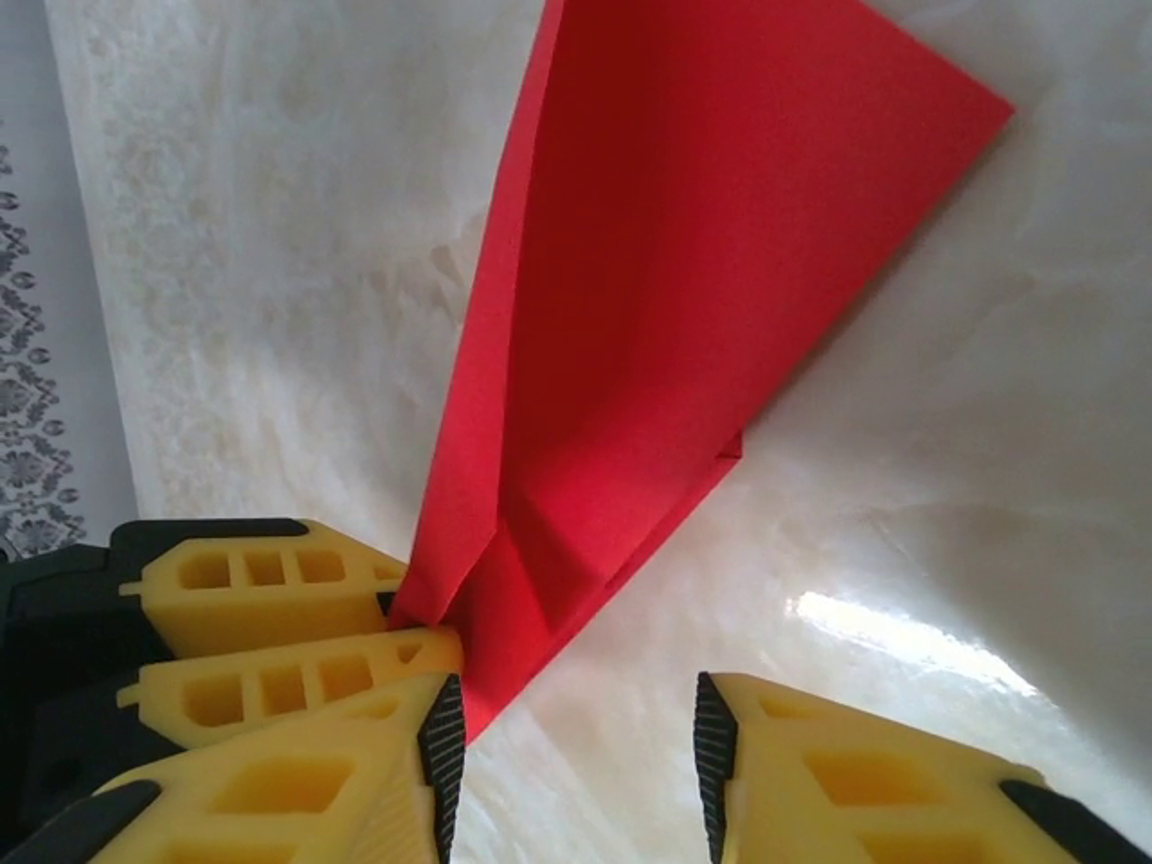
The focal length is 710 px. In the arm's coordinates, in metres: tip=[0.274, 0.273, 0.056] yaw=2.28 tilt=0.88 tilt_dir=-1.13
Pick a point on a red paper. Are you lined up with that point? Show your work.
Red paper: pixel (717, 166)
Where the gripper would land if lowered vertically: (781, 600)
Gap right in the image ~ -0.012 m
Gap up in the image ~ 0.072 m
Image right, in the arm's axes = (cos(yaw), sin(yaw)) = (cos(2.28), sin(2.28)) = (-0.651, 0.759)
Image up, in the arm's axes = (-sin(yaw), cos(yaw)) = (-0.759, -0.651)
Move = gap right * image right + gap up * image up = -0.012 * (-0.651, 0.759) + 0.072 * (-0.759, -0.651) = (-0.047, -0.056) m
Target = tip + move = (0.274, 0.273) + (-0.047, -0.056) = (0.227, 0.217) m
Length of the move = sqrt((-0.047)**2 + (-0.056)**2) = 0.073 m
Lined up (within 0.02 m)? 0.073 >= 0.02, so no
